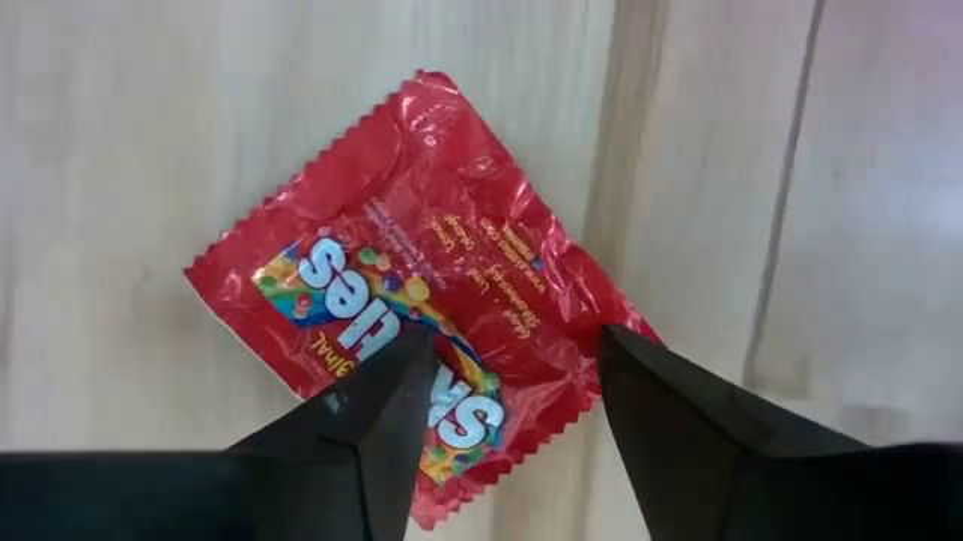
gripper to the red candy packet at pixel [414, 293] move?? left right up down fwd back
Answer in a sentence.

The move is 0.023 meters to the left, 0.017 meters up and 0.007 meters back.

